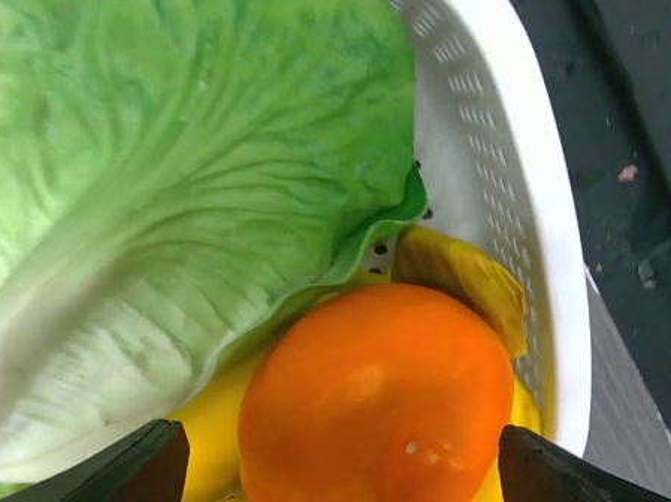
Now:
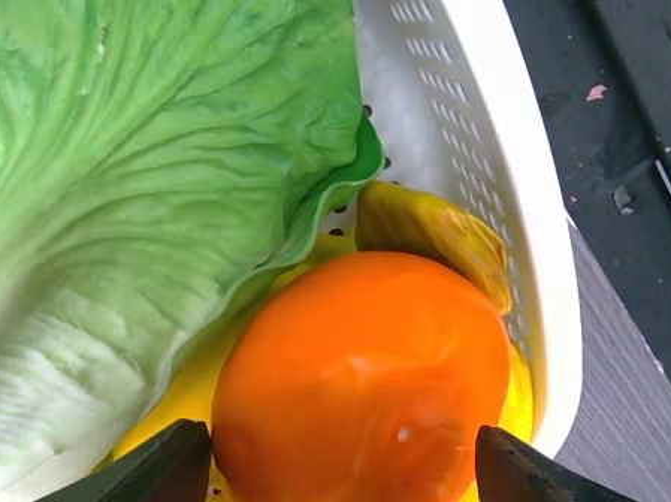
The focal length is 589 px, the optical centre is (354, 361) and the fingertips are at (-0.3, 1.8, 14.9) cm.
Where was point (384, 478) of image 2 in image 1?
[391, 482]
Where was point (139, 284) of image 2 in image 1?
[202, 284]
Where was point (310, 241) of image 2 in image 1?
[353, 266]
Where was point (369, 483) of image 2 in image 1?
[378, 484]
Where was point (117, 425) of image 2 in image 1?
[161, 407]
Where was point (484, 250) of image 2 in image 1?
[505, 295]
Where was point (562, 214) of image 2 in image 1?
[582, 268]
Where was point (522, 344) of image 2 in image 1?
[536, 392]
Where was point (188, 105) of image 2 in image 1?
[266, 138]
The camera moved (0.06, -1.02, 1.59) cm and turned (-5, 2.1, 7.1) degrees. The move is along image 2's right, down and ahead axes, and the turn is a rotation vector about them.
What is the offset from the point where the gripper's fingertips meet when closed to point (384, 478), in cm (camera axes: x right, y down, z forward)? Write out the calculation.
Match in image 1: (391, 482)
Lens distortion: small
Without the rotation = (391, 482) rotated by (5, -2.1, -7.1) degrees = (380, 425)
Shift in y = 425 - 478 = -53 px
Pixels from centre = 425 - 361 = 64 px
Depth = (focal length * move down - pixels from centre * move ahead) / shift = (589 * (-1.02) - 64 * 1.59) / (-53) = (-600.78 - 101.76) / (-53) = -702.54 / (-53) = 13.3 cm
Right of the camera = (x - centre x) * depth / focal length = (384 - 354) * 13.3 / 589 = 0.7 cm
Down from the camera = (y - centre y) * depth / focal length = (478 - 361) * 13.3 / 589 = 2.6 cm
From the fingertips = (right, down, depth) - fingertips = (0.7, 2.6, 13.3) - (-0.3, 1.8, 14.9) = (1.0, 0.8, -1.6) cm
If I closed now, would that point be between the fingertips? yes
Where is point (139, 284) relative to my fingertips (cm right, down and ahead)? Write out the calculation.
Match in image 1: (202, 284)
Lens distortion: small
Without the rotation = (202, 284) rotated by (5, -2.1, -7.1) degrees = (165, 251)
Shift in y = 251 - 284 = -33 px
Pixels from centre = 251 - 361 = -110 px
Depth = (focal length * move down - pixels from centre * move ahead) / shift = (589 * (-1.02) - (-110) * 1.59) / (-33) = (-600.78 - (-174.9)) / (-33) = -425.88 / (-33) = 12.9 cm
Right of the camera = (x - centre x) * depth / focal length = (139 - 354) * 12.9 / 589 = -4.7 cm
Down from the camera = (y - centre y) * depth / focal length = (284 - 361) * 12.9 / 589 = -1.7 cm
From the fingertips = (right, down, depth) - fingertips = (-4.7, -1.7, 12.9) - (-0.3, 1.8, 14.9) = (-4.4, -3.5, -2.0) cm
If I closed now, would that point be between the fingertips? no
